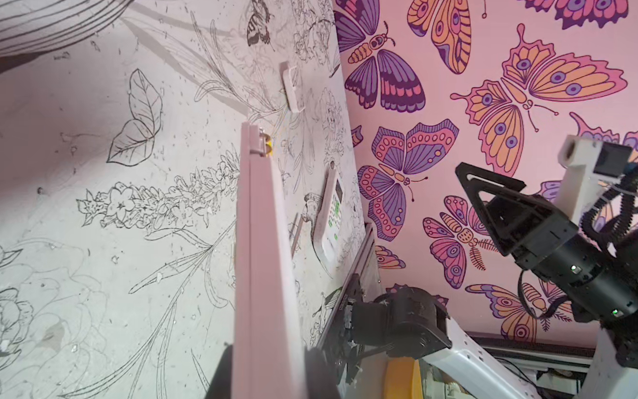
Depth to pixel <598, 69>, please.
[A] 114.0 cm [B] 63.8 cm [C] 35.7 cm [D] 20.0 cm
B
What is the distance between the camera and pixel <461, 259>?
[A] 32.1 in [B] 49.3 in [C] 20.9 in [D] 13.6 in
A
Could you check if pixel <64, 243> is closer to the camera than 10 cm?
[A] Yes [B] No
B
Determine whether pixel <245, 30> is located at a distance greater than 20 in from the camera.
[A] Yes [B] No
B
